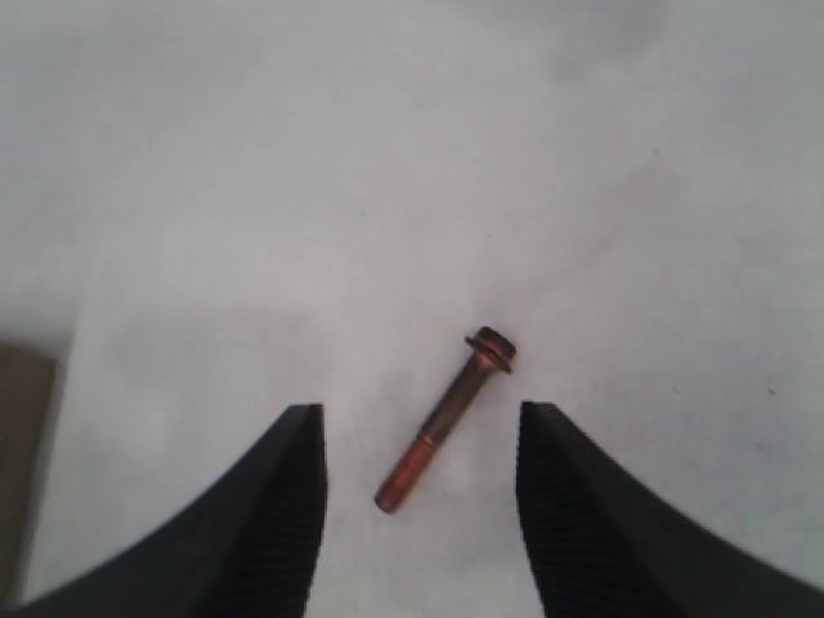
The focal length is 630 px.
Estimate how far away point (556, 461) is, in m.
0.093
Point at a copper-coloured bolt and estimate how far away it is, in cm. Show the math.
Pixel: (439, 422)
Edges: (379, 488), (504, 336)
Size in pixels = sqrt((504 - 379)**2 + (488 - 336)**2) = 197 px
Physical size ~ 6.6 cm
Depth = focal length * physical size / size in pixels = 630 * 6.6 / 197 = 21.1 cm
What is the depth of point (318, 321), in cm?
24.0
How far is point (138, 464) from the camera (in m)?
0.235
